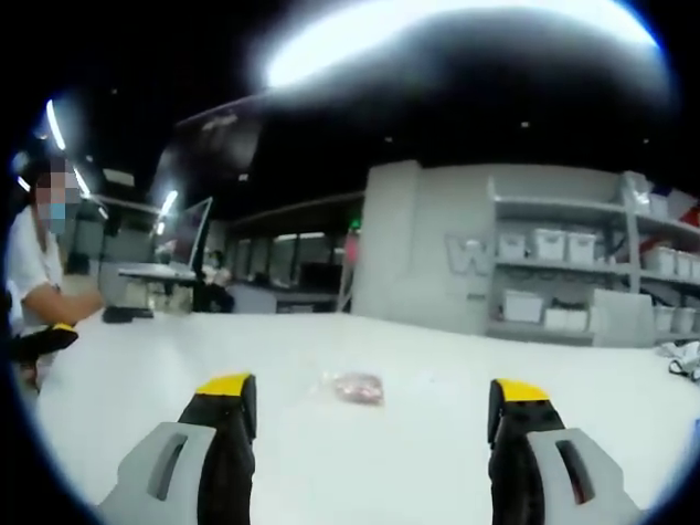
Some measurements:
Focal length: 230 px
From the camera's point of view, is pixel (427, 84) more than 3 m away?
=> no
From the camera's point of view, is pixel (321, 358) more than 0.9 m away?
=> no
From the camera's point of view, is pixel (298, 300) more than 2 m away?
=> yes
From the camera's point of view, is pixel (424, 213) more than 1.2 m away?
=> yes
